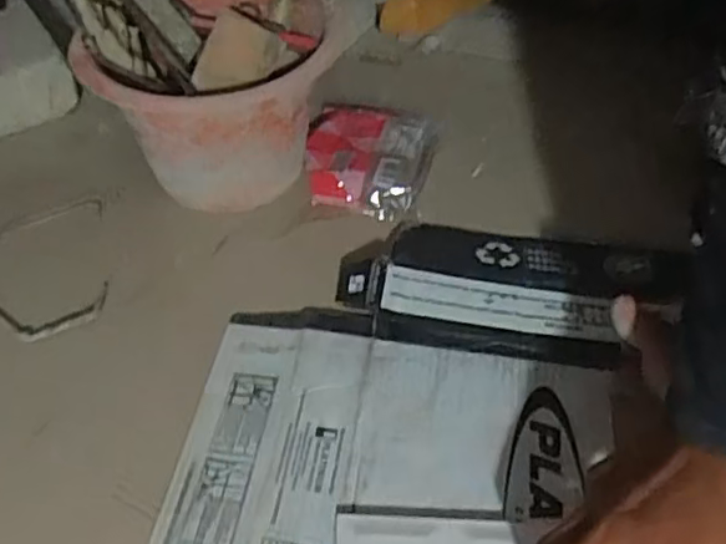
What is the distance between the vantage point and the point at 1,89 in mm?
776

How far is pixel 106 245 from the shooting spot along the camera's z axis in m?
0.683

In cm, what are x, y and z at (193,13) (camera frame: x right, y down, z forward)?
(-17.1, -26.1, 74.2)

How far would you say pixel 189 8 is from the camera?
73.7 cm

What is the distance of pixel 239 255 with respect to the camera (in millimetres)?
698

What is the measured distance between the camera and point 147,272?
673 mm

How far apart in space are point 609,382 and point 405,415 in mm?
161

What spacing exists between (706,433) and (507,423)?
174 mm

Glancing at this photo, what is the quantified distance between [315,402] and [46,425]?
8.46 inches

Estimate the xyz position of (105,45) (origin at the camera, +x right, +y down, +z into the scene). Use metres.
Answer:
(-0.231, -0.203, 0.652)

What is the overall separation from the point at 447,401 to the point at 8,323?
14.97 inches

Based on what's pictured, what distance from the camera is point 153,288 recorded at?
2.181 feet

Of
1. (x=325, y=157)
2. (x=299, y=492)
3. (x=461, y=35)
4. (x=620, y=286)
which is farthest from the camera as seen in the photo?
(x=461, y=35)

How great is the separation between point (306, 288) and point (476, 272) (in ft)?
0.506

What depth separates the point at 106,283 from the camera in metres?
0.660

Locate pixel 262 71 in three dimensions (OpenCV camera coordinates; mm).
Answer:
(-90, -178, 658)

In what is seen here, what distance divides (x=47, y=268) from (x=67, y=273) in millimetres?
18

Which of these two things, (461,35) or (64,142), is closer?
(64,142)

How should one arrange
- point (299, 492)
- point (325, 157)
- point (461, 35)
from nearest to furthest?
point (299, 492)
point (325, 157)
point (461, 35)

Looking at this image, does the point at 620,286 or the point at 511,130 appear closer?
the point at 620,286

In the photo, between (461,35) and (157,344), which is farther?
(461,35)

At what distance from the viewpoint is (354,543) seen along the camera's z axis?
0.497 meters

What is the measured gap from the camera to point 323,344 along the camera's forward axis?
61.6 cm
